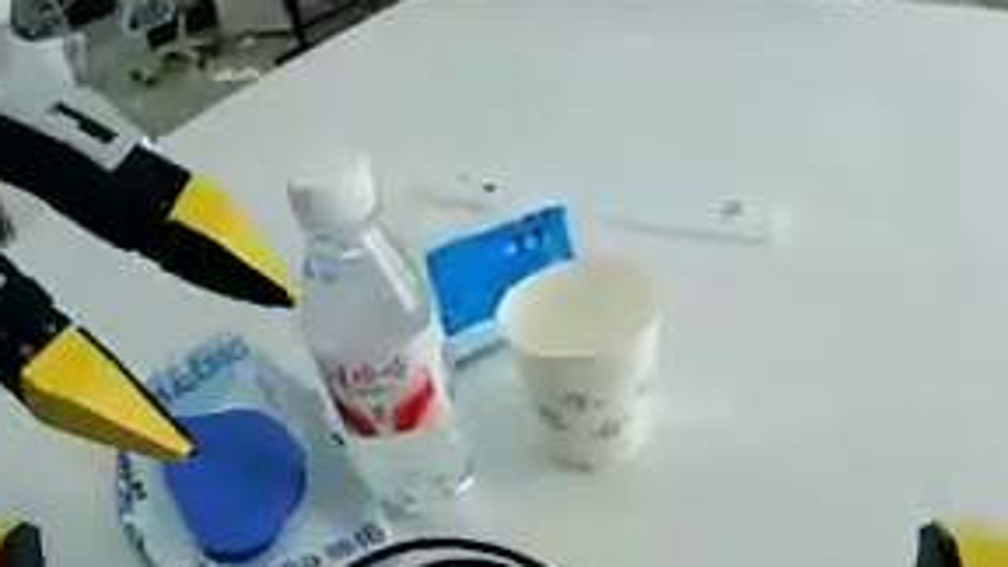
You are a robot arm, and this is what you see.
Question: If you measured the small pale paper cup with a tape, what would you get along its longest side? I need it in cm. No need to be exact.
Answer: Roughly 10 cm.

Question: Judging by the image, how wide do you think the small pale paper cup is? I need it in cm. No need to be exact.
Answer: Roughly 7 cm.

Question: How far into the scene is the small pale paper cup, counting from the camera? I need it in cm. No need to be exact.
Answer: Roughly 31 cm.

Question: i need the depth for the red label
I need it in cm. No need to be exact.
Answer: Roughly 31 cm.

